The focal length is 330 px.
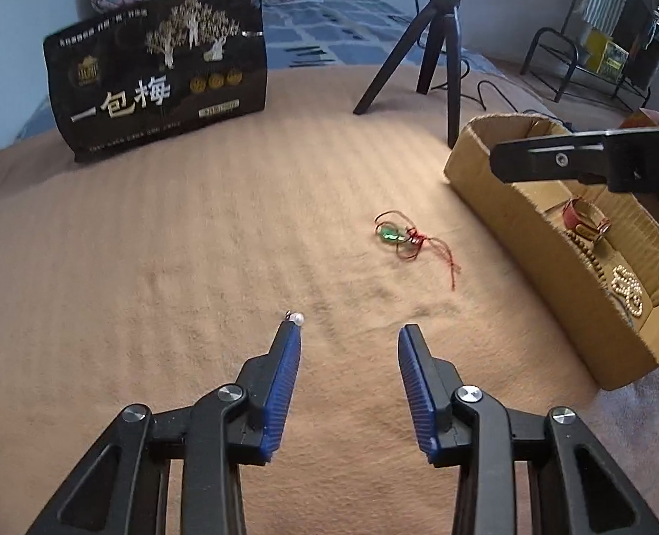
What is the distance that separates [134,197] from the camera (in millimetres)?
253

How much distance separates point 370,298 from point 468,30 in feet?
6.463

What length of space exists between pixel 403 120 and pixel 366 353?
28.7 centimetres

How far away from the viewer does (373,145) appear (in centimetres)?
31.7

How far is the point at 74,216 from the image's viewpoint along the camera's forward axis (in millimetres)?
234

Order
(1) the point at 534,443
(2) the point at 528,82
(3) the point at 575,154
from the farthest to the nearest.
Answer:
(2) the point at 528,82 → (3) the point at 575,154 → (1) the point at 534,443

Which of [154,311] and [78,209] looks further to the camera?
[78,209]

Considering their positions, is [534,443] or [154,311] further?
[154,311]

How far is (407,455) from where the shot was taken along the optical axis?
0.161 metres

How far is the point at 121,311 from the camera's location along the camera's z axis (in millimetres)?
195

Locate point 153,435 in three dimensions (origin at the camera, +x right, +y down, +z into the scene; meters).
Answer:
(-0.045, 0.043, 0.066)

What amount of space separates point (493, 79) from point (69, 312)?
70.8 centimetres

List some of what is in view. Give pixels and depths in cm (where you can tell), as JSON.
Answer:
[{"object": "cardboard box", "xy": [514, 218], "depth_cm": 21.9}, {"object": "pearl strand", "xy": [628, 286]}, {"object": "small pearl earring", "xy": [295, 319]}, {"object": "ring-light tripod", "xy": [437, 38]}, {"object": "red watch", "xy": [582, 218]}, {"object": "black snack bag", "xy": [154, 70], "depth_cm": 24.5}]

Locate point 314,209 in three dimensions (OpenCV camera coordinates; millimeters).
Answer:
(-12, -47, 259)

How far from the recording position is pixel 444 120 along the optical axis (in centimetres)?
36.7

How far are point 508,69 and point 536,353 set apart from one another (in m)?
1.996

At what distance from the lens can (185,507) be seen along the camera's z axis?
0.142 ft

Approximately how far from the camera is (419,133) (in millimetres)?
340
